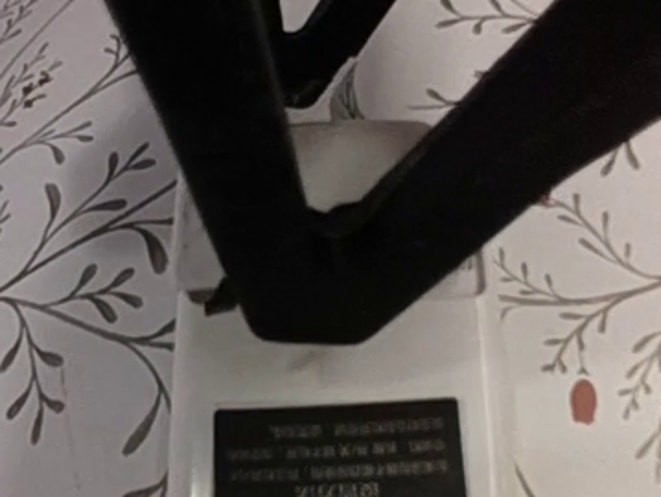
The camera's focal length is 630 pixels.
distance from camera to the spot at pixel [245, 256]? 0.065m
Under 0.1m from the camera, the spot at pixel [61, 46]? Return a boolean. false
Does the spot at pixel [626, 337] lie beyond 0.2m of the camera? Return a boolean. false
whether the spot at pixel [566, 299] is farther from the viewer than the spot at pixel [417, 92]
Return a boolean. false
